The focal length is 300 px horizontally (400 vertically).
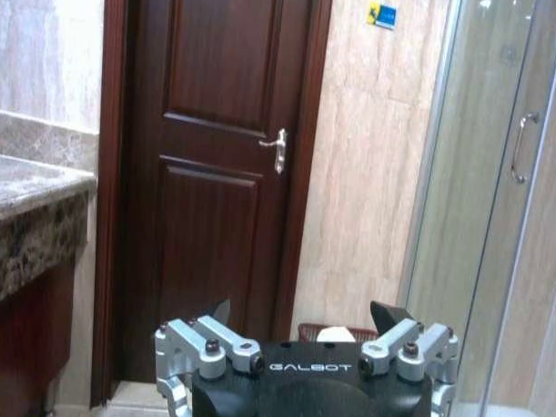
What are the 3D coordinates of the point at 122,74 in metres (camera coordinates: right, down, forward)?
(-0.607, -0.395, 1.173)

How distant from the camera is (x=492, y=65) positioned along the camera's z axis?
1059 mm

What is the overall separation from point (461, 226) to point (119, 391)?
5.249 feet

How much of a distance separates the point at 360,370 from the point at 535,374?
1.93 metres

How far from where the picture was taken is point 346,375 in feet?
0.43

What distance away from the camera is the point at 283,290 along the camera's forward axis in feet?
4.37

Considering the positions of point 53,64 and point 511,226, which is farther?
point 53,64

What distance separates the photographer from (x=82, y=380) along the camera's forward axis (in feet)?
4.31

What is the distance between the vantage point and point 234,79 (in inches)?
51.60

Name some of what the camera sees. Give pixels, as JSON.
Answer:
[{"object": "white towel", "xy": [336, 334]}]

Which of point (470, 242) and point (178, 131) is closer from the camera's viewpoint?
point (470, 242)

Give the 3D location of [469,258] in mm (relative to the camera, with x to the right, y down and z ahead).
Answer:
(695, 136, 1054)

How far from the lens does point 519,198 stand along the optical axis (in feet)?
2.98

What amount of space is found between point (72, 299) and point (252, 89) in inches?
40.18

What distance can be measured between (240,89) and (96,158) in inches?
24.54

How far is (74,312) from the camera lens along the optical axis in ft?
4.20

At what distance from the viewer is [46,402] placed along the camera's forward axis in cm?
124.4

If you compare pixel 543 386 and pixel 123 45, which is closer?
pixel 123 45
